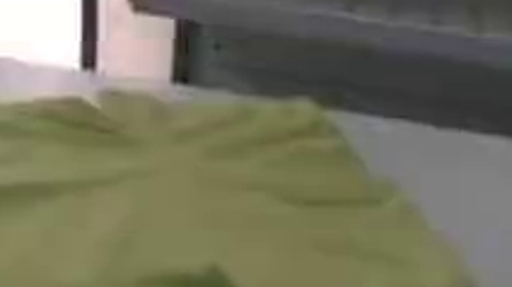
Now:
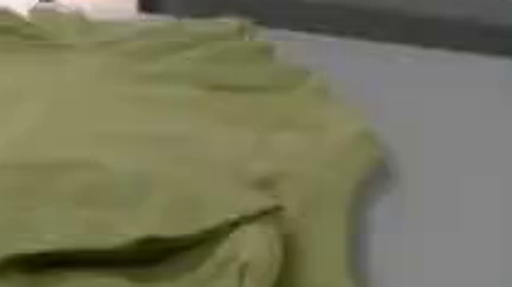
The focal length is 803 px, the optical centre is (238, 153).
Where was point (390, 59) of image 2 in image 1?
[471, 152]
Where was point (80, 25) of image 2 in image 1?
[149, 113]
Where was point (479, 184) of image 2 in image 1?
out of view
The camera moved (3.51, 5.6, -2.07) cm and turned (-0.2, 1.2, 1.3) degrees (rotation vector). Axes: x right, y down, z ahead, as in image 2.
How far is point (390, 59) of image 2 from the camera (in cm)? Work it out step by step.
Same point in image 1: (471, 152)
Lens distortion: small
With the camera's turn undone = (471, 152) rotated by (0.2, -1.2, -1.3) degrees = (453, 144)
Parallax in y = 144 − 59 = 85 px
Pixels from centre = 144 − 153 = -9 px
Depth = (focal length × move down − pixels from centre × move ahead) ÷ parallax = (803 × 5.6 − (-9) × (-2.07)) ÷ 85 = (4496.8 − 18.63) ÷ 85 = 4478.17 ÷ 85 = 52.7 cm
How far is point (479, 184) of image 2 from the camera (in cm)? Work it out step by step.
Same point in image 1: out of view, so can't triangulate
Estimated depth ≈ 35.1 cm
